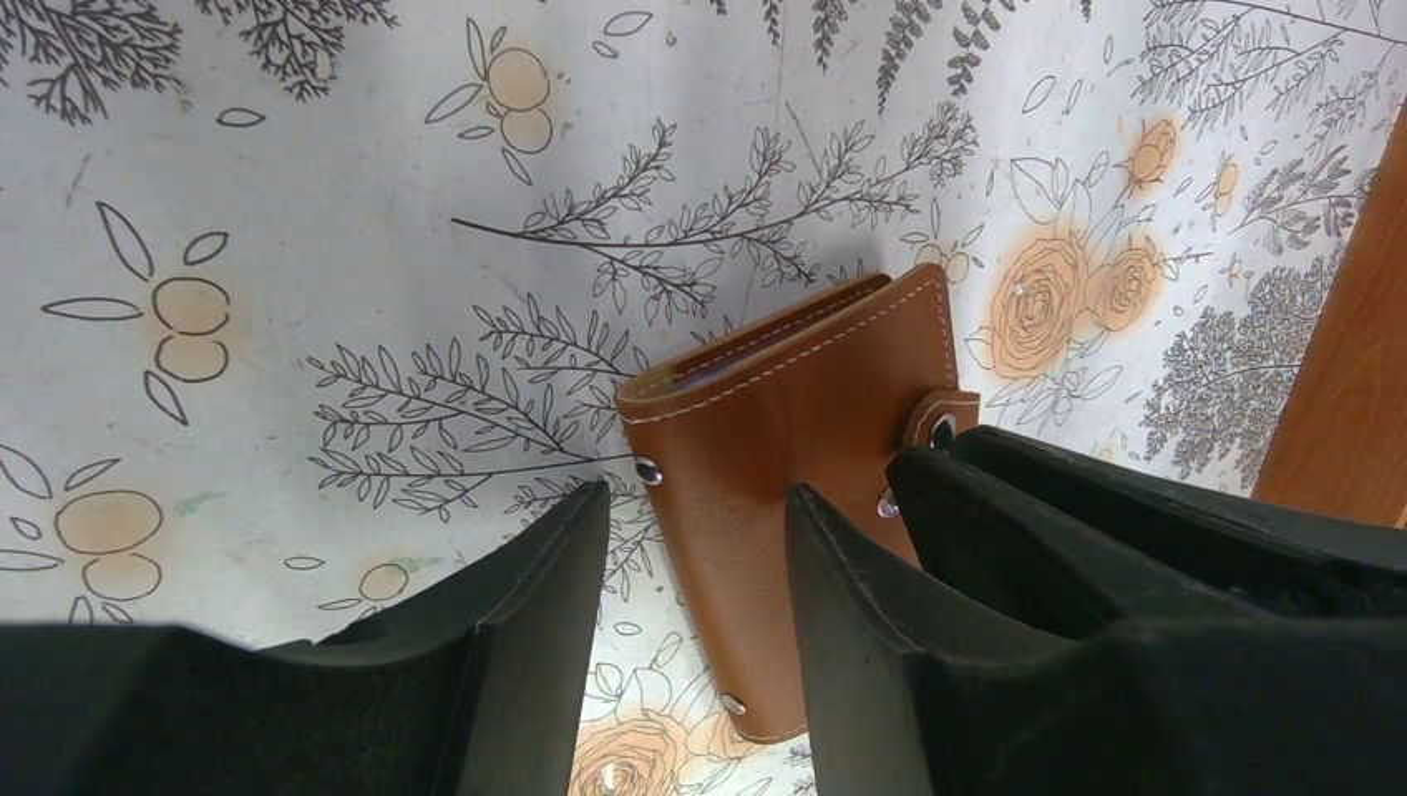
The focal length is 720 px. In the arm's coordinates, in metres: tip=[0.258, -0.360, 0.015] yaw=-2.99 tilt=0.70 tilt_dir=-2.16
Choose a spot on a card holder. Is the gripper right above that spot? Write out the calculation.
Card holder: pixel (788, 405)
Spot straight below the gripper: (696, 495)
Error right in the image ≈ 0.017 m
Error up in the image ≈ 0.019 m
Image right, in the arm's axes = (cos(yaw), sin(yaw)) = (cos(-2.99), sin(-2.99)) = (-0.989, -0.151)
Image up, in the arm's axes = (-sin(yaw), cos(yaw)) = (0.151, -0.989)
Move = error right * image right + error up * image up = 0.017 * (-0.989, -0.151) + 0.019 * (0.151, -0.989) = (-0.014, -0.021) m
Goal = tip + move = (0.258, -0.360) + (-0.014, -0.021) = (0.244, -0.381) m
Distance to move = sqrt((-0.014)^2 + (-0.021)^2) = 0.025 m
Lined up (within 0.02 m)? 0.025 >= 0.02, so no
